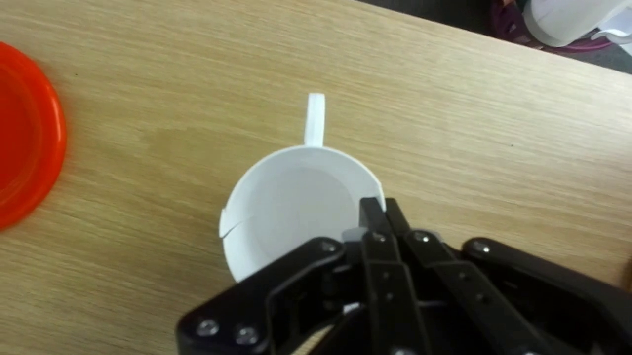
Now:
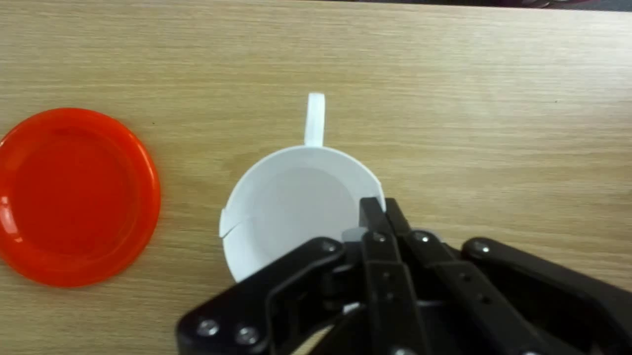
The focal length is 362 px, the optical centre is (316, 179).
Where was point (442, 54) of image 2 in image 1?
[405, 69]
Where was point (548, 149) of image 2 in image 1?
[494, 193]
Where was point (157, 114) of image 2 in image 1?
[82, 65]
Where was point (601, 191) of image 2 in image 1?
[538, 249]
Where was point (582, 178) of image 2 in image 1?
[522, 232]
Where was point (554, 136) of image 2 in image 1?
[503, 181]
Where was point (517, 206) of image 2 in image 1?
hidden
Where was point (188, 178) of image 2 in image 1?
[102, 143]
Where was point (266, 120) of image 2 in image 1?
[201, 97]
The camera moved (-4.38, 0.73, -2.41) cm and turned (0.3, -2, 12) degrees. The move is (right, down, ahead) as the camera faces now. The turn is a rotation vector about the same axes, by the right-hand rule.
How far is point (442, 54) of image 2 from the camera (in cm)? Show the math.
Match in image 1: (405, 69)
Lens distortion: small
Without the rotation = (405, 69) rotated by (-0.3, 2, -12) degrees = (393, 53)
Parallax in x = 393 - 442 = -49 px
Pixels from centre = 393 - 316 = 77 px
Depth = (focal length × move right - pixels from centre × move ahead) / parallax = (362 × (-4.38) - 77 × (-2.41)) / (-49) = (-1585.56 - (-185.57)) / (-49) = -1399.99 / (-49) = 28.6 cm
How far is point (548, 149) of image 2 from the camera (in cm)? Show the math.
Match in image 1: (494, 193)
Lens distortion: small
Without the rotation = (494, 193) rotated by (-0.3, 2, -12) degrees = (509, 156)
Parallax in x = 509 - 548 = -39 px
Pixels from centre = 509 - 316 = 193 px
Depth = (focal length × move right - pixels from centre × move ahead) / parallax = (362 × (-4.38) - 193 × (-2.41)) / (-39) = (-1585.56 - (-465.13)) / (-39) = -1120.43 / (-39) = 28.7 cm
